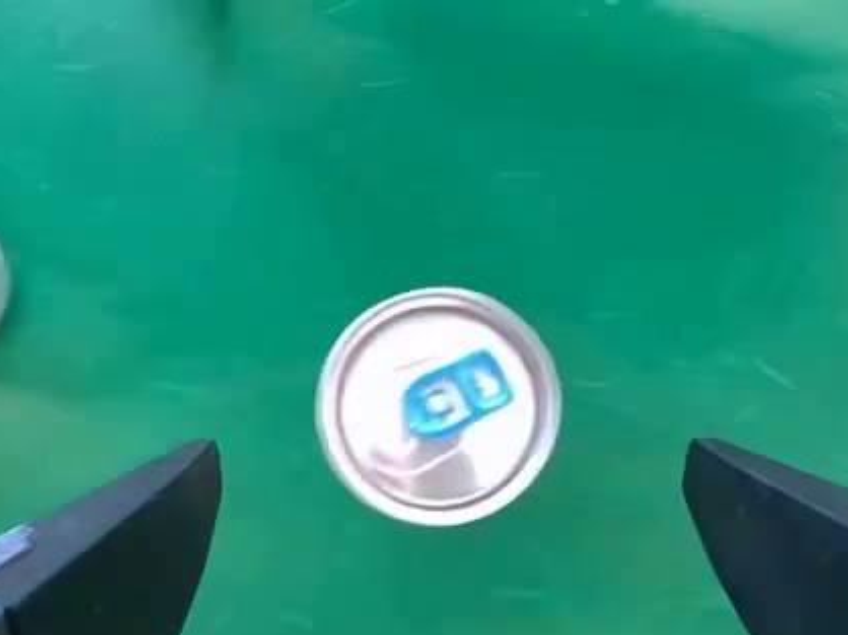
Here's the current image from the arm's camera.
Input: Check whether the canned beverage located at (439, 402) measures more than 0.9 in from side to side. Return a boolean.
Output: True
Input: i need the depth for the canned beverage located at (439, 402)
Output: 5.8 in.
